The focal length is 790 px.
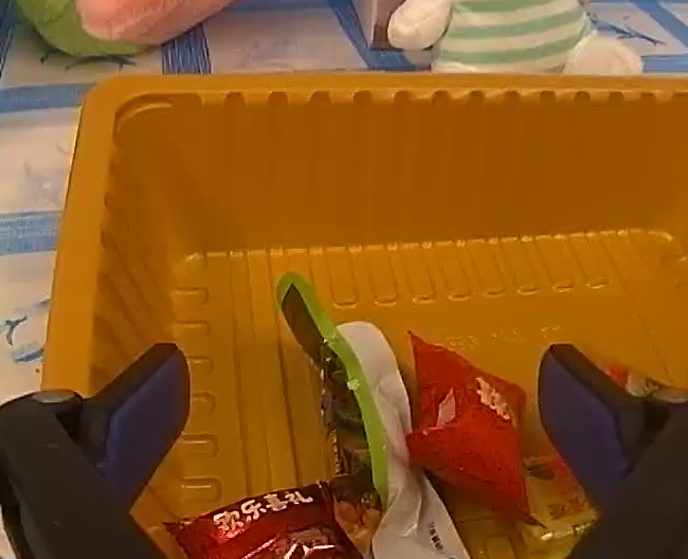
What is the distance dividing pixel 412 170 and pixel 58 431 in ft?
0.76

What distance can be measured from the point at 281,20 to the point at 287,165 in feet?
0.73

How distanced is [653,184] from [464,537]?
184 mm

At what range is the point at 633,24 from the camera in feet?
1.75

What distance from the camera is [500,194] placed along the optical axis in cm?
32.1

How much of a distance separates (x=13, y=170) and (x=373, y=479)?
0.767 feet

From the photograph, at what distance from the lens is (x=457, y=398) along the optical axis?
0.23 m

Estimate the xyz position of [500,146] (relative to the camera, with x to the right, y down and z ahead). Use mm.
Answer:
(62, -52, 307)

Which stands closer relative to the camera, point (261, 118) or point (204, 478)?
point (204, 478)

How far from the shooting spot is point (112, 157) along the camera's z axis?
0.25 m

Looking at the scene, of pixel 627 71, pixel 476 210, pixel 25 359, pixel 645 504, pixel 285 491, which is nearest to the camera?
pixel 645 504

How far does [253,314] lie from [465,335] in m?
0.08

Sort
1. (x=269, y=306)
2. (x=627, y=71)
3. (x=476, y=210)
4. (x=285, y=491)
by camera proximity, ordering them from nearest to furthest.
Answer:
(x=285, y=491) → (x=269, y=306) → (x=476, y=210) → (x=627, y=71)

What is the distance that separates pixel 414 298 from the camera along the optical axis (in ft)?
1.01

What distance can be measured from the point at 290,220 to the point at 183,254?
1.75 inches

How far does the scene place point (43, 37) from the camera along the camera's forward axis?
0.41 metres

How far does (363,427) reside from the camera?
226mm

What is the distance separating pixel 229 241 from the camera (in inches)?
12.28

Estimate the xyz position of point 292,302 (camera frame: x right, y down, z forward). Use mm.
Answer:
(-17, 7, 255)

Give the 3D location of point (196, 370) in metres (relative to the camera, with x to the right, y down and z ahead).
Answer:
(-0.052, 0.032, 0.274)

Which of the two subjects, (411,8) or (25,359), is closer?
(25,359)

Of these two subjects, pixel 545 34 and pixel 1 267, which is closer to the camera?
pixel 1 267

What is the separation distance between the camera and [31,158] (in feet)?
1.17
